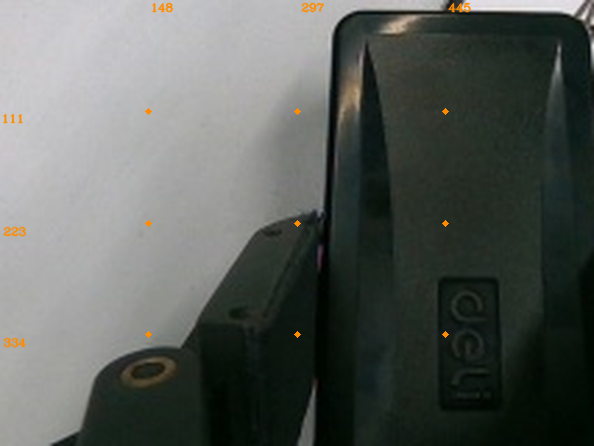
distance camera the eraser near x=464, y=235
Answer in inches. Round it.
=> 3
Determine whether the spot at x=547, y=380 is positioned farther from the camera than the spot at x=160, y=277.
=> No.
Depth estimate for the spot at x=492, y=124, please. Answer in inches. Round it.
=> 3
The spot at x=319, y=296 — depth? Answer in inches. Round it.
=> 3
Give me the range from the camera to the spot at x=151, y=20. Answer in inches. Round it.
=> 6
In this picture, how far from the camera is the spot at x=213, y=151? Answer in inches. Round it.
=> 6
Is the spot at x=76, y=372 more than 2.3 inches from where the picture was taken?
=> Yes.
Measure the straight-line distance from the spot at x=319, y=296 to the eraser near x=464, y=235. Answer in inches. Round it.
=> 1
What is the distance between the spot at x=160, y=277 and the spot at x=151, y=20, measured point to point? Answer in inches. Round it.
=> 3
